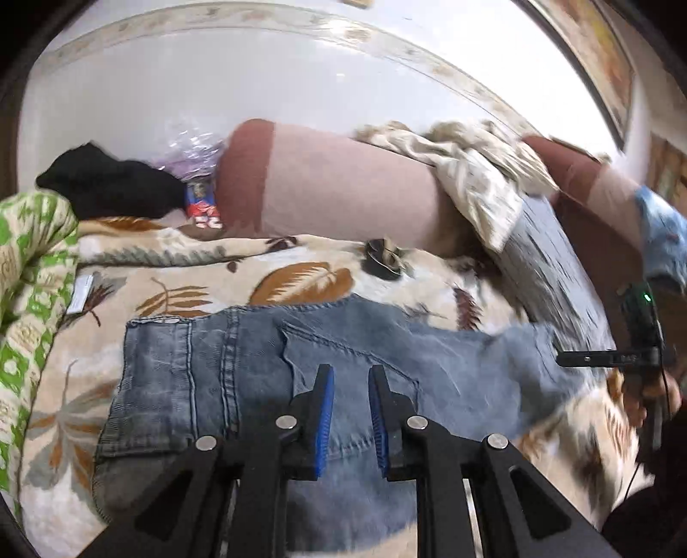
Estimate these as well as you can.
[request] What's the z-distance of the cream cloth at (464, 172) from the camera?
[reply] 0.521 m
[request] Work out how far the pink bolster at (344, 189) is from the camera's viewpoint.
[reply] 0.484 m
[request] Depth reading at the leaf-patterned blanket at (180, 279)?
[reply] 0.294 m
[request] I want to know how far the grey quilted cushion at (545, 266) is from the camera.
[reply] 0.441 m
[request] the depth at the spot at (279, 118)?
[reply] 0.575 m
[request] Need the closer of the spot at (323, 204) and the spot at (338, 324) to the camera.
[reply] the spot at (338, 324)
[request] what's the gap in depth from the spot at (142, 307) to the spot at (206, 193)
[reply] 0.198 m
